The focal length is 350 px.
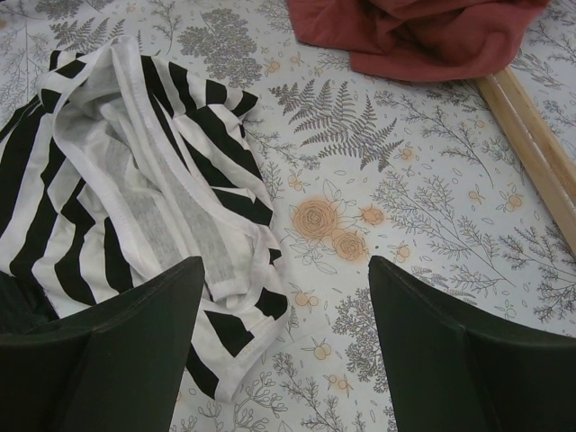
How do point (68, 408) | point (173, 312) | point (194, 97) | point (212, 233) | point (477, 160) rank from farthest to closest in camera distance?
point (477, 160)
point (194, 97)
point (212, 233)
point (173, 312)
point (68, 408)

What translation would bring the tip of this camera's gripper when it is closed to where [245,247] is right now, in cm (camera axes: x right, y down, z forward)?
(-3.2, 0.2, 12.7)

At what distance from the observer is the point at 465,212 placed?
34.7 cm

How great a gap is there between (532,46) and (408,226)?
0.299 m

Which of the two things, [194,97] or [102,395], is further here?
[194,97]

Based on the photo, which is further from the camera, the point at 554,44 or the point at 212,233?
the point at 554,44

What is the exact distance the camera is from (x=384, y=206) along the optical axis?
1.143 ft

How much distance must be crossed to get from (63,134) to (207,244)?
0.143 m

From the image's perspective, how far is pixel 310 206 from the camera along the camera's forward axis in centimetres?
34.7

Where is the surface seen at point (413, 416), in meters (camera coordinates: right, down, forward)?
(0.035, 0.054, 0.097)

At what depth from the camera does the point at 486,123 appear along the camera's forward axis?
386 mm

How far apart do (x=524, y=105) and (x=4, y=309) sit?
1.719ft

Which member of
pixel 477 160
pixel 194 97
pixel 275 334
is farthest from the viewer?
pixel 477 160

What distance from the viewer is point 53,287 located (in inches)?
11.52

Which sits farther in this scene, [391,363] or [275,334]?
[275,334]

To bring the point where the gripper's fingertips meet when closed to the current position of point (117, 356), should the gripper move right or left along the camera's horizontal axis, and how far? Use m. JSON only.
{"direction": "left", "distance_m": 0.036}

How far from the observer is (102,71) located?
0.954 feet

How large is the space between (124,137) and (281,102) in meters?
0.171

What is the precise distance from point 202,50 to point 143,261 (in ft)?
0.899

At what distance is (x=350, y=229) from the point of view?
0.339m

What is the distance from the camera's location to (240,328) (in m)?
0.254

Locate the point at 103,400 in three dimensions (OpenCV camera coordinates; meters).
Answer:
(-0.037, 0.036, 0.070)

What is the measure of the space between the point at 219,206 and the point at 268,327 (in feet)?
0.333

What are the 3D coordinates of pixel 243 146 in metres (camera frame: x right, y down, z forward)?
(-0.040, -0.065, 0.313)

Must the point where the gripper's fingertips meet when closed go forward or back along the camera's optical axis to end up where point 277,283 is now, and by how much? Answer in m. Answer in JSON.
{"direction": "forward", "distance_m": 0.113}

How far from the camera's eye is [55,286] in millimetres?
292

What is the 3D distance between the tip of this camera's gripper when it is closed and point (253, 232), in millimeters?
133
